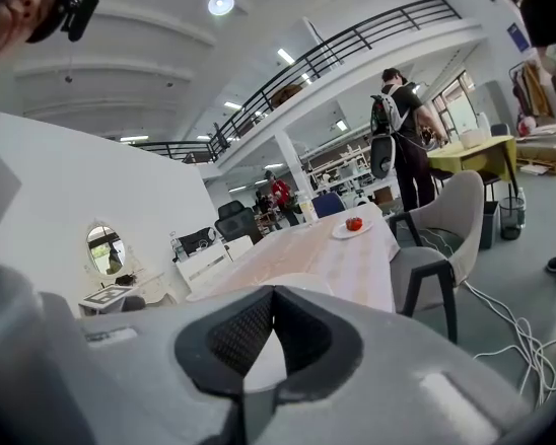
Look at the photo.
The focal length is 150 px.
The scene depth at the surface at <158, 265> is 1.55 m.
The distance from the camera to the surface at <197, 211> is 2.17 m.
Measured from the camera, the surface at <158, 249> is 1.60 m away.
Out of the surface at <245, 152> and the surface at <219, 286>, closest to the camera is the surface at <219, 286>.
